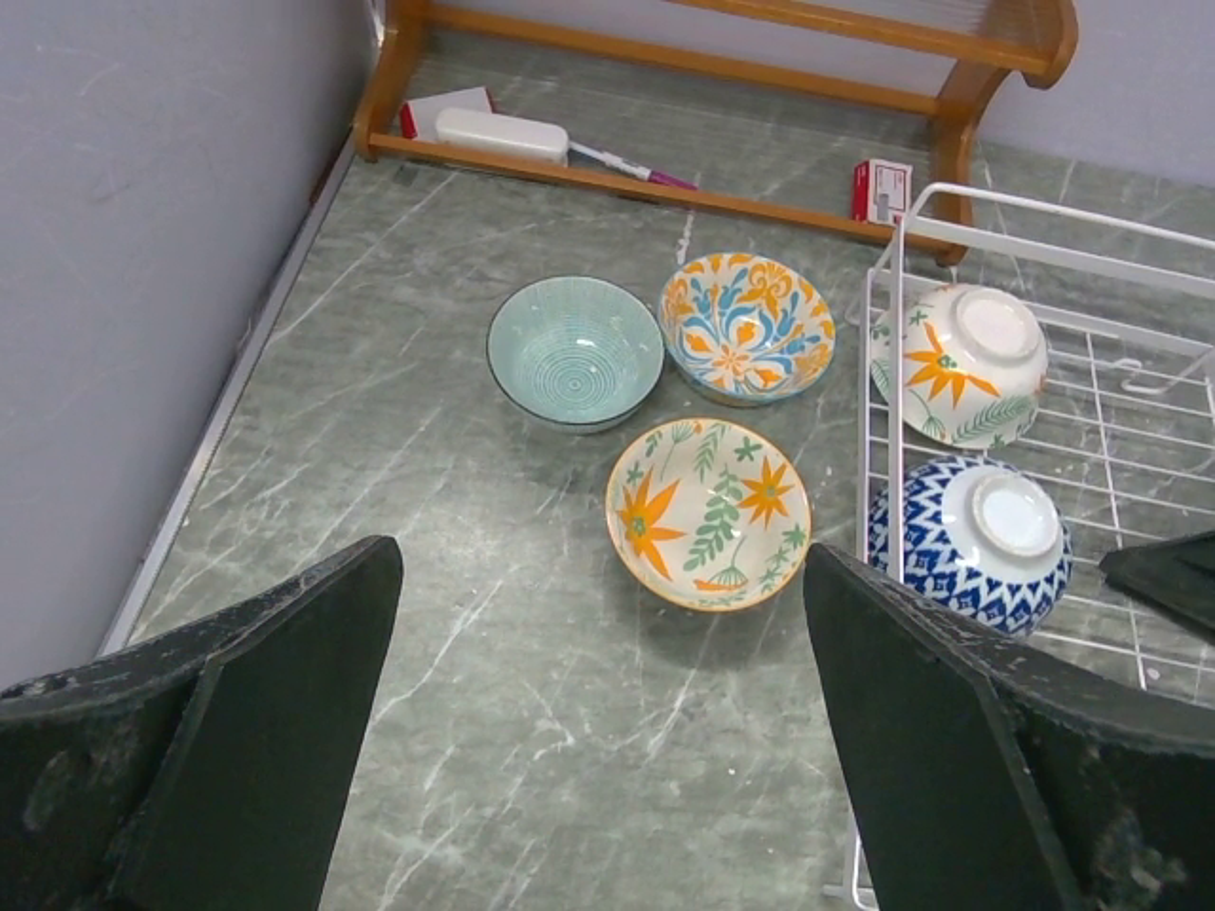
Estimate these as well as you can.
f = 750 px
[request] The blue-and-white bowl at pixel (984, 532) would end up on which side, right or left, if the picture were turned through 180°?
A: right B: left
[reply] B
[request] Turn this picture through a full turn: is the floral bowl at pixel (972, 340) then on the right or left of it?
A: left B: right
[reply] B
